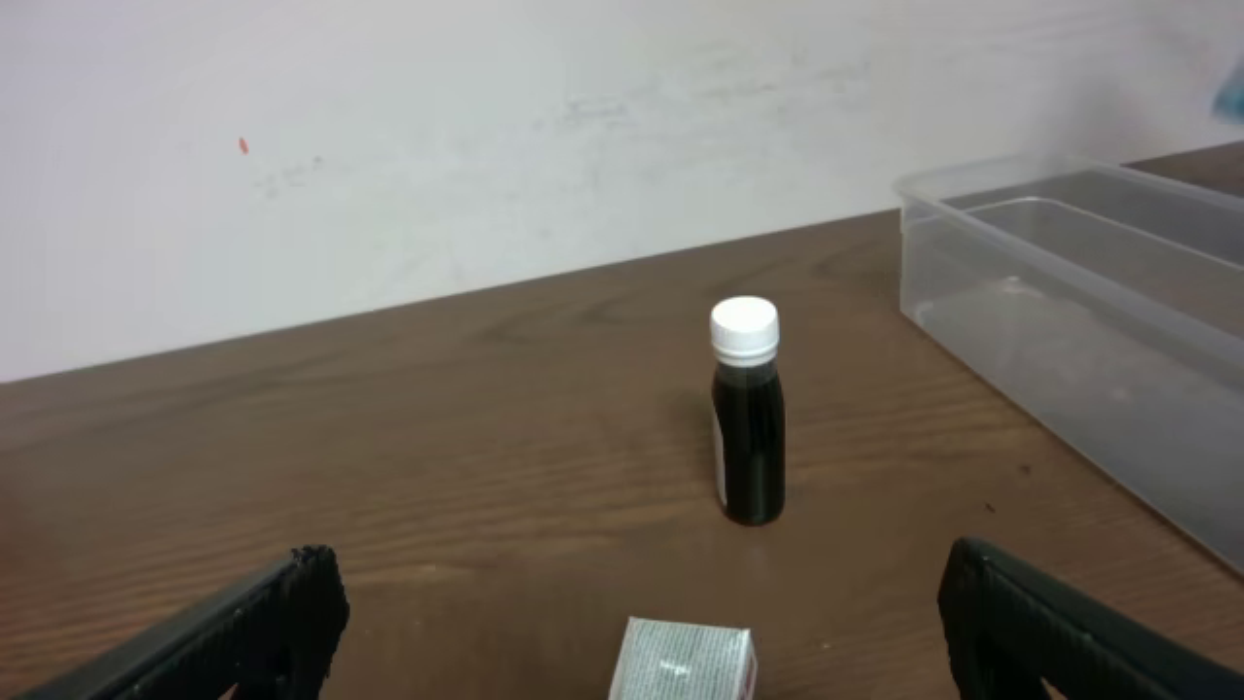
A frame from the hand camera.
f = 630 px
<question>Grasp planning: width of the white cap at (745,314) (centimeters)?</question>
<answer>2.9</answer>
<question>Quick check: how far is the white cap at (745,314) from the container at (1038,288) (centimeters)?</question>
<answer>17.2</answer>
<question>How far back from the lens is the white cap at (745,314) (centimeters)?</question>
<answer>27.9</answer>
